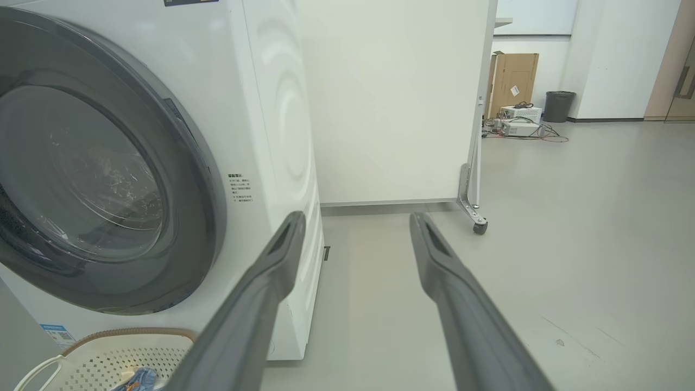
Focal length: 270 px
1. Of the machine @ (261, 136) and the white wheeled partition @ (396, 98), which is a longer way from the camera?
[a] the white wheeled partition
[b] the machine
a
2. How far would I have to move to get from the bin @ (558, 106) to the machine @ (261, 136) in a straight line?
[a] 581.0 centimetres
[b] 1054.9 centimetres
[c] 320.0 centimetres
c
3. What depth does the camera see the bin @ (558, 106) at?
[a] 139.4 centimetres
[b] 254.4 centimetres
b
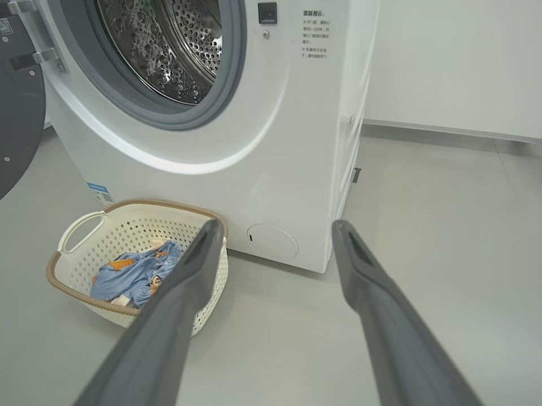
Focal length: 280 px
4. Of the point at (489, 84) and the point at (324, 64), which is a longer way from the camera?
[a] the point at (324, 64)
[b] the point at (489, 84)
b
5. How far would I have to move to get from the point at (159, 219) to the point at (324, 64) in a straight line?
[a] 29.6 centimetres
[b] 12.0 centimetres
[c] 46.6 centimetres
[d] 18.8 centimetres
c
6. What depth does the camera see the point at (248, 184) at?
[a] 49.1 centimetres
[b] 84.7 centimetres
a
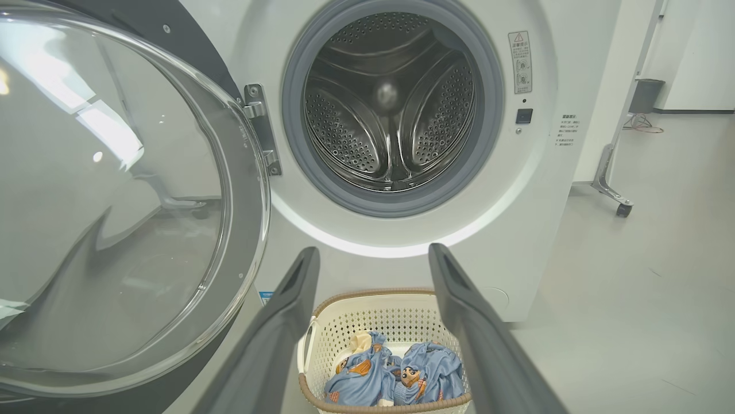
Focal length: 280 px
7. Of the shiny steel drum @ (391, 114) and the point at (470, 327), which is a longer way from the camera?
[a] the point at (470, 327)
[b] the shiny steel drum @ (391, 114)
b
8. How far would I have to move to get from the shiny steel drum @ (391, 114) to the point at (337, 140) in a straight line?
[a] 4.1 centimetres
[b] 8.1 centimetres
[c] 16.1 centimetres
c
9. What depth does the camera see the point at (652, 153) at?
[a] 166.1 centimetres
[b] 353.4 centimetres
a
